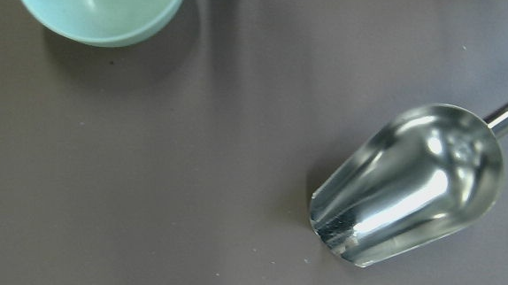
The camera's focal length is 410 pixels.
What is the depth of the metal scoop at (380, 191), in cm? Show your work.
Physical span ≈ 14.9 cm
Edges: (310, 219), (499, 144)
Span in pixels = √((499 - 310)² + (219 - 144)²) = 203 px
Depth = focal length × physical span / span in pixels = 410 × 14.9 / 203 = 30.1 cm
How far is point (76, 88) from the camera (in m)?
0.352
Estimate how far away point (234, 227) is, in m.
0.345
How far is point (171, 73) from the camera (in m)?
0.351
